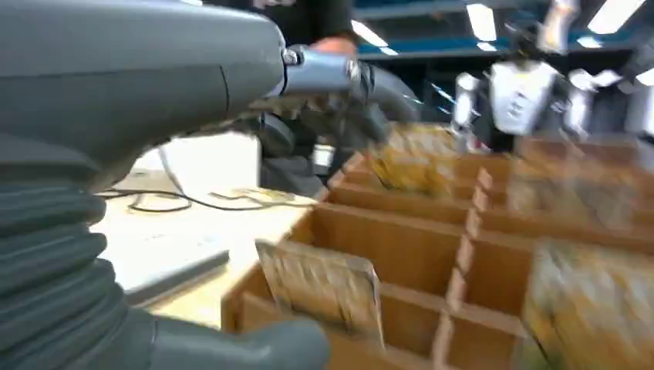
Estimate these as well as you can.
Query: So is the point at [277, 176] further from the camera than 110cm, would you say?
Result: No
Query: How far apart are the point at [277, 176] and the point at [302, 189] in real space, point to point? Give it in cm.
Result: 6.9cm
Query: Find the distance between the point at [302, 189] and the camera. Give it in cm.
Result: 75.4cm
